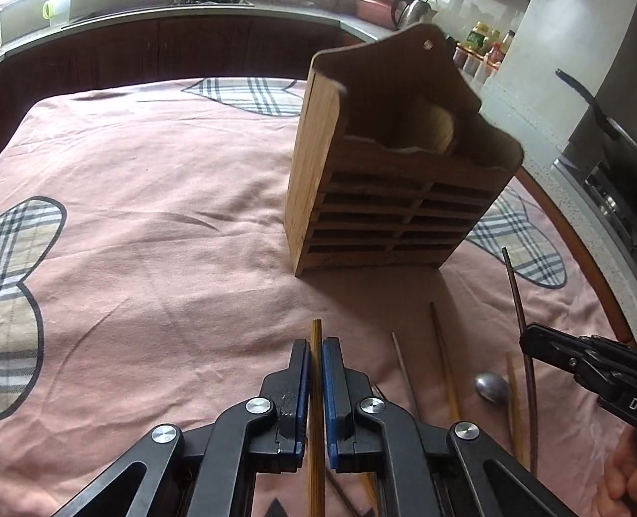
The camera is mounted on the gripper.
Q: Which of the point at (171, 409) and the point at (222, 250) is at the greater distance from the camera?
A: The point at (222, 250).
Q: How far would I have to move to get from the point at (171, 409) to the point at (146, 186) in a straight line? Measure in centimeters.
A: ~19.9 centimetres.
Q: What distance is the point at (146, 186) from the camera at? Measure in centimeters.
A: ~24.6 centimetres.
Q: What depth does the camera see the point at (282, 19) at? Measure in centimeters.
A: ~93.2 centimetres.
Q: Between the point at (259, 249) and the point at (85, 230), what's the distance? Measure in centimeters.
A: ~15.2 centimetres.
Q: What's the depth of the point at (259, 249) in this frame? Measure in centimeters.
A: ~23.6 centimetres.
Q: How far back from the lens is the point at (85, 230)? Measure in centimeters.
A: ~20.1 centimetres.
